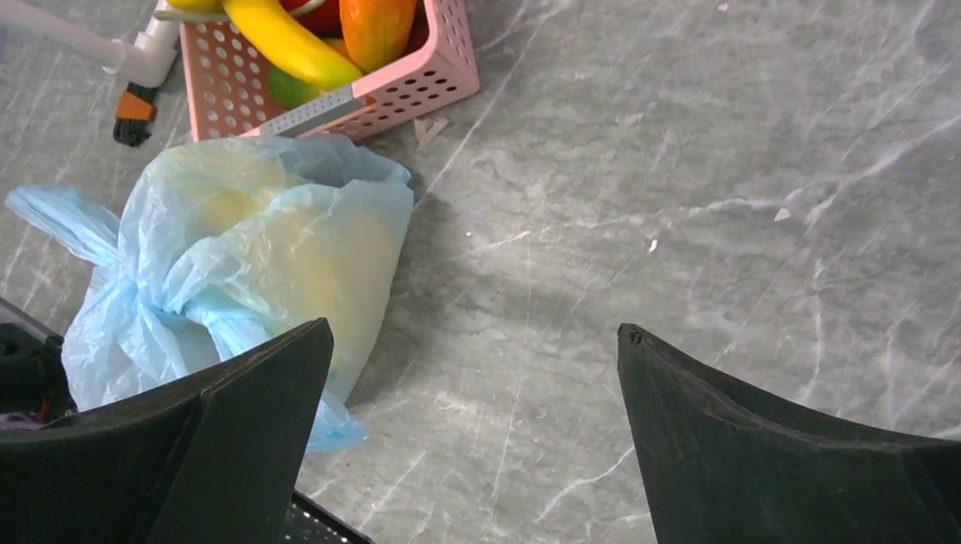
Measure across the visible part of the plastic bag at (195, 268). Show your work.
Real span ≈ 23.2 cm
Opposite edges: (60, 243), (386, 305)
Span in pixels = sqrt((386 - 60)^2 + (305 - 243)^2) = 332 px
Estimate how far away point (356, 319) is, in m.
0.32
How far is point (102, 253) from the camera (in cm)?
32.8
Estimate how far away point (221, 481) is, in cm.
9.0
